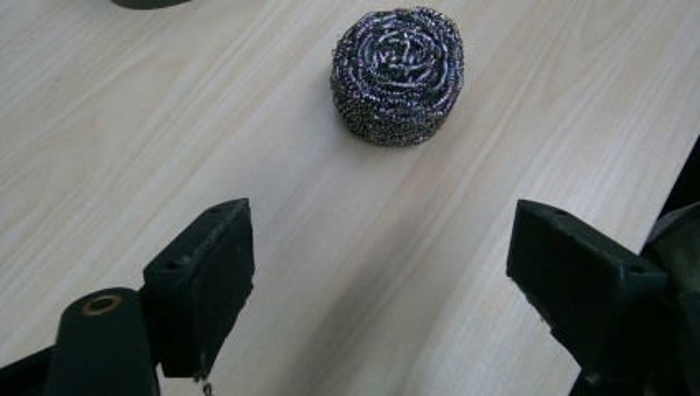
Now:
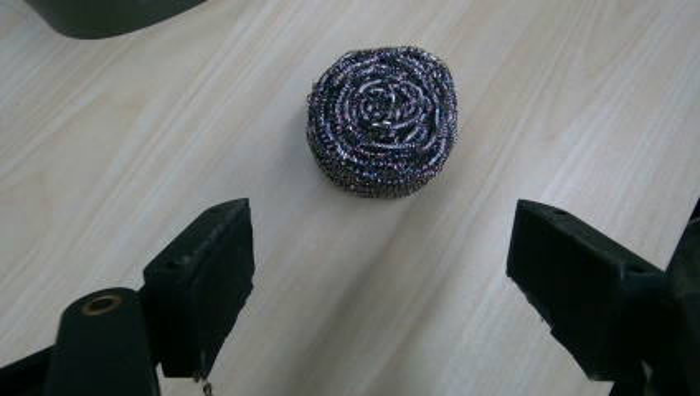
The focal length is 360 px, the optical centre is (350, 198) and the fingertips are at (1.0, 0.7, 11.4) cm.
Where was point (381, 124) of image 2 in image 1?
[397, 66]
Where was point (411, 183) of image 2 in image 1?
[422, 124]
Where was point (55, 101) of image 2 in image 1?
[109, 59]
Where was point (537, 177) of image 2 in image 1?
[537, 135]
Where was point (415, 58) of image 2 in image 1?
[427, 16]
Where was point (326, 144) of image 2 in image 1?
[348, 85]
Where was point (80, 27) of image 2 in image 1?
out of view
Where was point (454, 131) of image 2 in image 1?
[461, 79]
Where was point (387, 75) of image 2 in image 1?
[403, 28]
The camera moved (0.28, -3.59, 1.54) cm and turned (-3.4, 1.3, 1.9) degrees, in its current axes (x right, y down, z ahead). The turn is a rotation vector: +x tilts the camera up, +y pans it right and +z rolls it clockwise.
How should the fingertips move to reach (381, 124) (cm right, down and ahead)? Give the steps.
In image 1: (397, 66)
Lens distortion: small
With the camera's turn undone = (397, 66) rotated by (3.4, -1.3, -1.9) degrees = (385, 40)
Disparity in y = 40 - 124 = -84 px
Pixels from centre = 40 - 198 = -158 px
Depth = (focal length * move down - pixels from centre * move ahead) / disparity = (360 * (-3.59) - (-158) * 1.54) / (-84) = (-1292.4 - (-243.32)) / (-84) = -1049.08 / (-84) = 12.5 cm
Right of the camera = (x - centre x) * depth / focal length = (381 - 350) * 12.5 / 360 = 1.1 cm
Down from the camera = (y - centre y) * depth / focal length = (124 - 198) * 12.5 / 360 = -2.6 cm
Offset = (right, down, depth) - fingertips = (1.1, -2.6, 12.5) - (1.0, 0.7, 11.4) = (0.1, -3.3, 1.1) cm
Would closing now pinch that exact spot? no
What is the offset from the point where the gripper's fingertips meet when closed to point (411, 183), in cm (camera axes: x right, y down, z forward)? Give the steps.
In image 1: (422, 124)
Lens distortion: small
With the camera's turn undone = (422, 124) rotated by (3.4, -1.3, -1.9) degrees = (412, 100)
Disparity in y = 100 - 183 = -83 px
Pixels from centre = 100 - 198 = -98 px
Depth = (focal length * move down - pixels from centre * move ahead) / disparity = (360 * (-3.59) - (-98) * 1.54) / (-83) = (-1292.4 - (-150.92)) / (-83) = -1141.48 / (-83) = 13.8 cm
Right of the camera = (x - centre x) * depth / focal length = (411 - 350) * 13.8 / 360 = 2.3 cm
Down from the camera = (y - centre y) * depth / focal length = (183 - 198) * 13.8 / 360 = -0.6 cm
Offset = (right, down, depth) - fingertips = (2.3, -0.6, 13.8) - (1.0, 0.7, 11.4) = (1.3, -1.3, 2.4) cm
Would closing now pinch that exact spot? no
